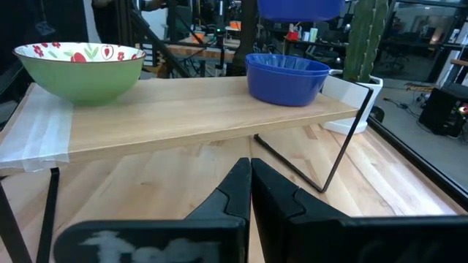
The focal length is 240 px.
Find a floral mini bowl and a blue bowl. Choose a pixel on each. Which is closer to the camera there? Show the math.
Floral mini bowl: pixel (86, 72), depth ≈ 21.4 cm
Blue bowl: pixel (283, 88), depth ≈ 30.8 cm
Compare the depths: 21.4 < 30.8
Answer: floral mini bowl
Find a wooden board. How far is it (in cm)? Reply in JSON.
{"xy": [176, 112], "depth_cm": 26.3}
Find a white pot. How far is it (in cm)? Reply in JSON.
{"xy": [340, 90], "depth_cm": 57.0}
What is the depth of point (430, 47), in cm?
350.3
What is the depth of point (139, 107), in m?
0.269
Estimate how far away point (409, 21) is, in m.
3.522
